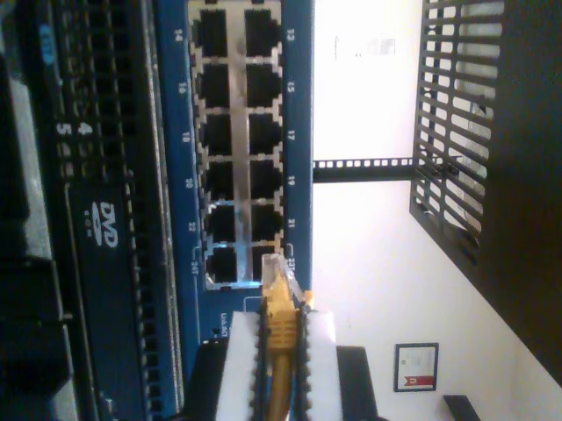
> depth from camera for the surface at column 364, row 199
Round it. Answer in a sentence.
From the viewpoint of this photo, the surface at column 364, row 199 is 3.21 meters away.
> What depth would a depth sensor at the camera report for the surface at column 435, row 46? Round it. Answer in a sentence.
The image puts the surface at column 435, row 46 at a depth of 0.52 meters.
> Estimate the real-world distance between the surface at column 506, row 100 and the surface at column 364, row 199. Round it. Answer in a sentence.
The segment joining the surface at column 506, row 100 and the surface at column 364, row 199 has a length of 2.86 meters.
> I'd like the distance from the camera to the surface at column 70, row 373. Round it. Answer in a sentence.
Measured from the camera, the surface at column 70, row 373 is 0.17 meters away.
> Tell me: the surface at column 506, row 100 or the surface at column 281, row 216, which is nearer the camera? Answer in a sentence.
Weighing the surface at column 506, row 100 against the surface at column 281, row 216 for camera distance, the nearer is the surface at column 281, row 216.
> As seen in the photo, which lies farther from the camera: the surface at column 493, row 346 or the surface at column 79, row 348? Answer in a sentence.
For the surface at column 493, row 346 versus the surface at column 79, row 348, the deeper object is the surface at column 493, row 346.
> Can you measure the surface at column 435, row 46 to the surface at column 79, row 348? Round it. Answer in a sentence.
The estimated distance from the surface at column 79, row 348 to the surface at column 435, row 46 is 0.45 meters.
